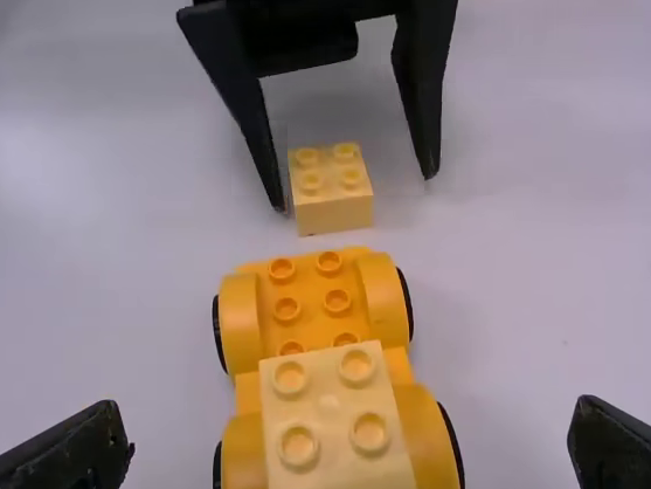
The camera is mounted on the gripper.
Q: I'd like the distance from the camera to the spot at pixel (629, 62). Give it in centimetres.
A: roughly 27.1 cm
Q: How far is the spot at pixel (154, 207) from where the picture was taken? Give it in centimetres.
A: roughly 21.0 cm
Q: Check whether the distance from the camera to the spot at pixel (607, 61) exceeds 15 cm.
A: yes
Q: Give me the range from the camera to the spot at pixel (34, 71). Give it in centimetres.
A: roughly 29.7 cm
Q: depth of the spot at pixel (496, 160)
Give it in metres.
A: roughly 0.218 m
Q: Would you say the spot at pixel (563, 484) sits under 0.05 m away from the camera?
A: no
